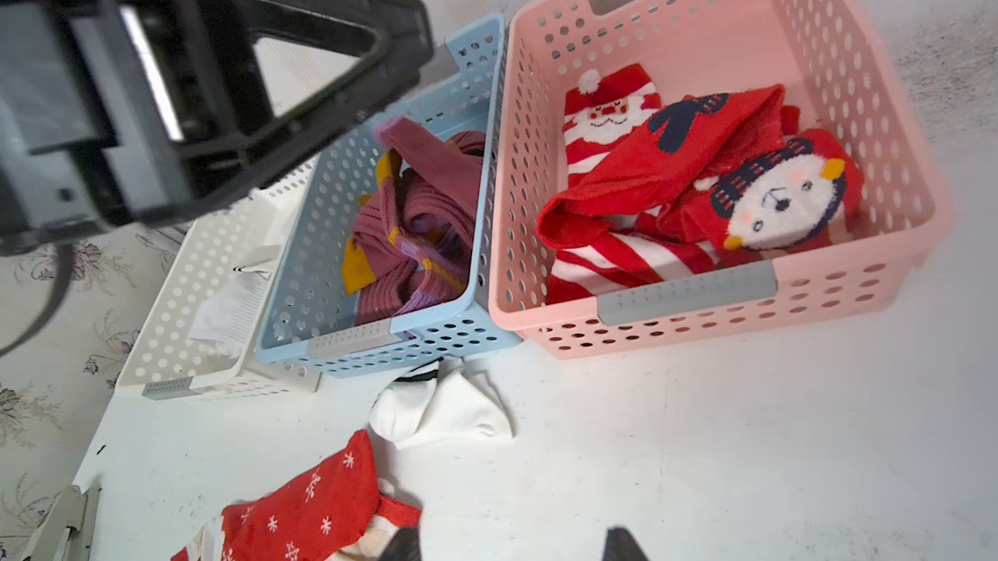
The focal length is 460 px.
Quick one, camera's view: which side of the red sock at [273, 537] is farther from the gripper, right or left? left
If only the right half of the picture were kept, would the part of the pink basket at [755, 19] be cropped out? no
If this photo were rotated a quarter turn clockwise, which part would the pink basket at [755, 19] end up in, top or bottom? bottom
